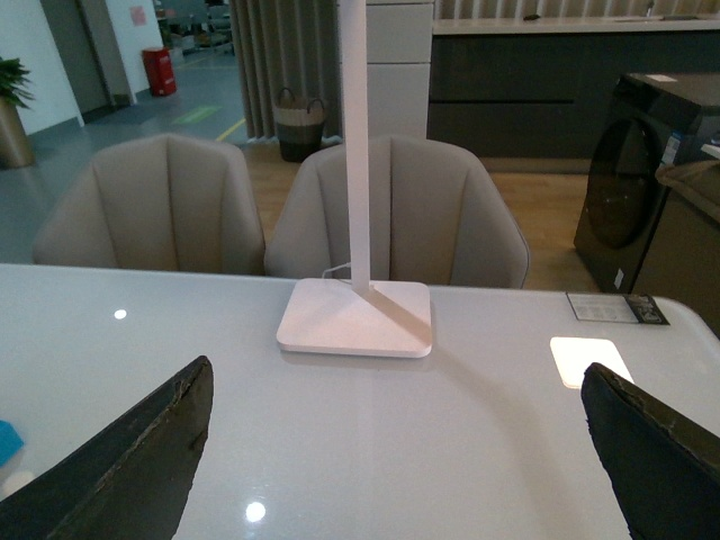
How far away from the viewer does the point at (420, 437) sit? 52.4 cm
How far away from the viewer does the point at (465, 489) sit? 46.8 cm
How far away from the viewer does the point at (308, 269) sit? 91.6 cm
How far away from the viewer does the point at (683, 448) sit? 7.2 cm
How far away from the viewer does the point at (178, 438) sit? 8.2 cm
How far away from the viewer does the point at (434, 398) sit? 57.1 cm
